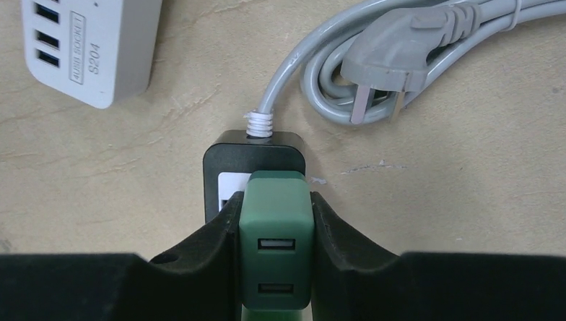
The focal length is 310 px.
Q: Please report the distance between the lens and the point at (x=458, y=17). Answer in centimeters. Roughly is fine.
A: 12 cm
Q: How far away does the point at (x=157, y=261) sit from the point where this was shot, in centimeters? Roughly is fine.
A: 7 cm
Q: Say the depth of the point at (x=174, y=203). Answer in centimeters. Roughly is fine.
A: 20 cm
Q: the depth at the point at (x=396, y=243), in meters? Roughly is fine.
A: 0.19 m
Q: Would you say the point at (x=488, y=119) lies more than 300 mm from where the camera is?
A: no
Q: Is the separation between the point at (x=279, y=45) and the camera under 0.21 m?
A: yes
